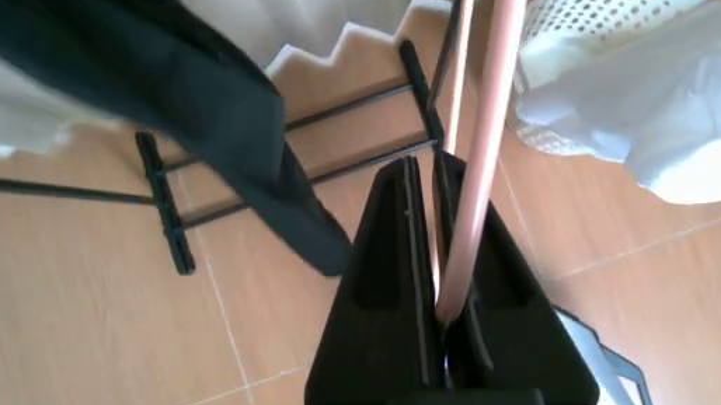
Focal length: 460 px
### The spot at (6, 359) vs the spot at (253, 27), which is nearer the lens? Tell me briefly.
the spot at (253, 27)

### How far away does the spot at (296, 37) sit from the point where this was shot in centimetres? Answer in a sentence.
It's 111.8 cm away.

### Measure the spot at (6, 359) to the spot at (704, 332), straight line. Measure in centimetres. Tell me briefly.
Estimated: 181.5 cm.

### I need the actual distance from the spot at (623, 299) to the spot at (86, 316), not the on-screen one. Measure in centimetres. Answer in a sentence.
It's about 140.6 cm.

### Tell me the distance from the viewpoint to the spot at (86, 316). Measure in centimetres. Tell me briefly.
Close to 124.7 cm.

